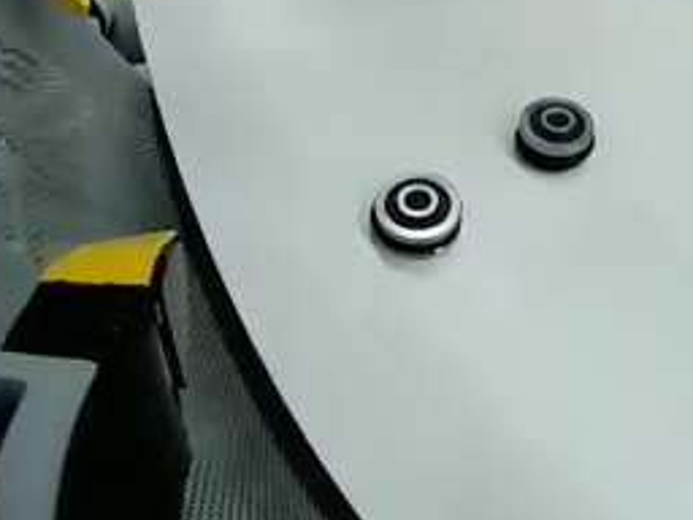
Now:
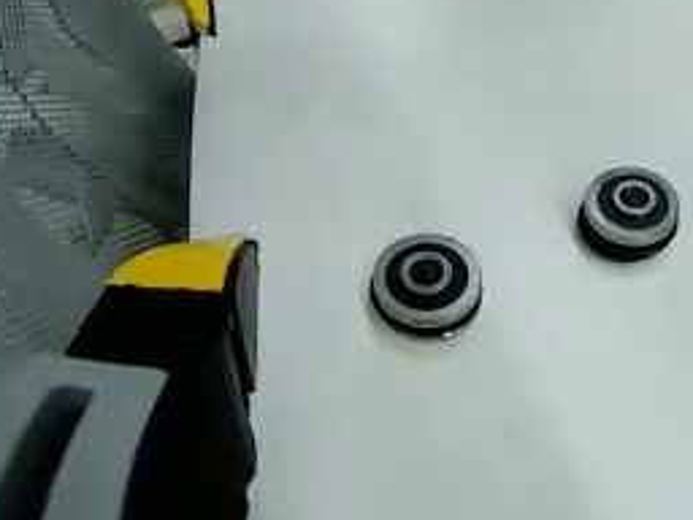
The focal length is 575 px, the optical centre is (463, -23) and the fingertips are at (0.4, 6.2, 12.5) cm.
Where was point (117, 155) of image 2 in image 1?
[94, 167]
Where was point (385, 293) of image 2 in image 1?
[388, 221]
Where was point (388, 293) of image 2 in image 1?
[391, 221]
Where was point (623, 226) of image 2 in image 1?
[553, 142]
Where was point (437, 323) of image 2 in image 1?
[433, 240]
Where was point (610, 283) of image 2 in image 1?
[550, 188]
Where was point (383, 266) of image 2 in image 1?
[380, 201]
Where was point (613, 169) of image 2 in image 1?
[536, 100]
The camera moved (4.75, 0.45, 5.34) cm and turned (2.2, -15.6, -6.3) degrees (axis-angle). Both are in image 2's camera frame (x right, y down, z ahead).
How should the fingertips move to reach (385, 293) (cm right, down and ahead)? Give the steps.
In image 1: (388, 221)
Lens distortion: noticeable, but triangulation still works here
With the camera's turn undone = (388, 221) rotated by (-2.2, 15.6, 6.3) degrees = (517, 245)
Disparity in x = 517 − 385 = 132 px
Pixels from centre = 517 − 463 = 54 px
Depth = (focal length × move right − pixels from centre × move ahead) ÷ disparity = (575 × 4.75 − 54 × 5.34) ÷ 132 = (2731.25 − 288.36) ÷ 132 = 2442.89 ÷ 132 = 18.5 cm
Right of the camera ≈ -2.8 cm
Down from the camera ≈ 11.5 cm
From the fingertips = (right, down, depth) − fingertips = (-2.8, 11.5, 18.5) − (0.4, 6.2, 12.5) = (-3.2, 5.3, 6.0) cm
Would closing now pinch that exact spot? no
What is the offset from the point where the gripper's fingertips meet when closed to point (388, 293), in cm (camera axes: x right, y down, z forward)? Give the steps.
In image 1: (391, 221)
Lens distortion: noticeable, but triangulation still works here
With the camera's turn undone = (391, 221) rotated by (-2.2, 15.6, 6.3) degrees = (520, 246)
Disparity in x = 520 − 388 = 132 px
Pixels from centre = 520 − 463 = 57 px
Depth = (focal length × move right − pixels from centre × move ahead) ÷ disparity = (575 × 4.75 − 57 × 5.34) ÷ 132 = (2731.25 − 304.38) ÷ 132 = 2426.87 ÷ 132 = 18.4 cm
Right of the camera ≈ -2.7 cm
Down from the camera ≈ 11.5 cm
From the fingertips = (right, down, depth) − fingertips = (-2.7, 11.5, 18.4) − (0.4, 6.2, 12.5) = (-3.1, 5.3, 5.9) cm
Would closing now pinch that exact spot? no
